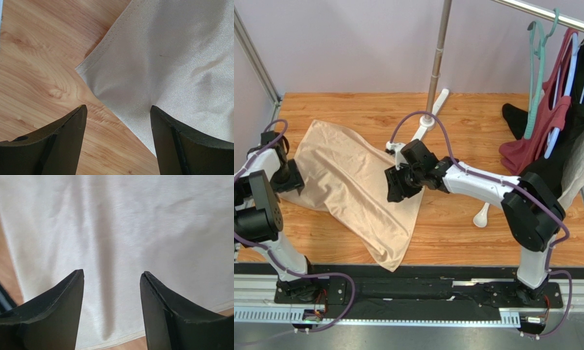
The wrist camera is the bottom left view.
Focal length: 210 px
Relative to where the hand is now, is the napkin at 150,207 left or right?
A) left B) right
-> B
Distance from the jaw tips to the napkin at 150,207 along the approach axis?
A) 5.2 inches B) 2.9 inches
-> B
